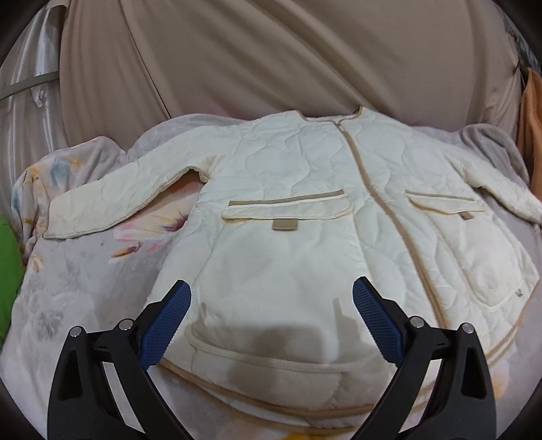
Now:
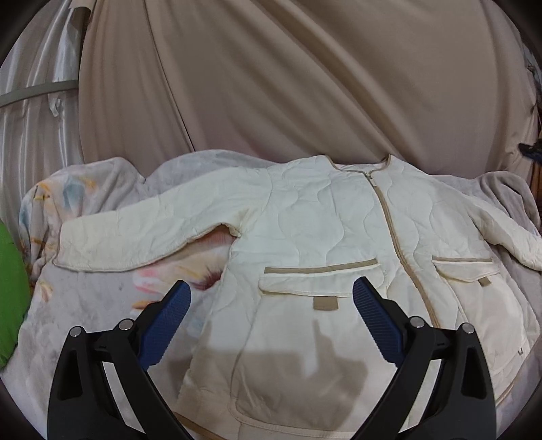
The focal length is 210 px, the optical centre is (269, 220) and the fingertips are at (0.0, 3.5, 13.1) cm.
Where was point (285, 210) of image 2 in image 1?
[252, 154]
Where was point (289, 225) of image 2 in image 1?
[255, 166]
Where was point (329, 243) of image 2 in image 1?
[294, 178]
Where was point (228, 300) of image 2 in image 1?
[192, 230]
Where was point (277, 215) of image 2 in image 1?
[244, 159]
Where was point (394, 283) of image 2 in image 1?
[362, 210]
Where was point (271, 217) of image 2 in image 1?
[239, 161]
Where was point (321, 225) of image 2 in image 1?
[287, 164]
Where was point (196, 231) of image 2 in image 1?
[167, 178]
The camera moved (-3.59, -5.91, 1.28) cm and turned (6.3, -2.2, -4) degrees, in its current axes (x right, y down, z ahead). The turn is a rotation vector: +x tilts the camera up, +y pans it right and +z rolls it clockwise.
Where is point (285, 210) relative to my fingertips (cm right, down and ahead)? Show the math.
Match in image 1: (252, 154)
Lens distortion: too large to triangulate
Estimated depth ≈ 35.1 cm
Right of the camera = (x − centre x) × depth / focal length = (285 − 269) × 35.1 / 210 = 2.7 cm
Down from the camera = (y − centre y) × depth / focal length = (210 − 220) × 35.1 / 210 = -1.7 cm
From the fingertips = (right, down, depth) − fingertips = (2.7, -1.7, 35.1) − (0.0, 3.5, 13.1) = (2.7, -5.2, 22.0) cm
Would closing now pinch that exact spot? no
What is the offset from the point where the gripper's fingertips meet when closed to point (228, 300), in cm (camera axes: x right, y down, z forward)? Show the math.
Match in image 1: (192, 230)
Lens distortion: too large to triangulate
Estimated depth ≈ 22.1 cm
Right of the camera ≈ -4.6 cm
Down from the camera ≈ 9.0 cm
From the fingertips = (right, down, depth) − fingertips = (-4.6, 9.0, 22.1) − (0.0, 3.5, 13.1) = (-4.6, 5.5, 9.0) cm
Would closing now pinch that exact spot? no
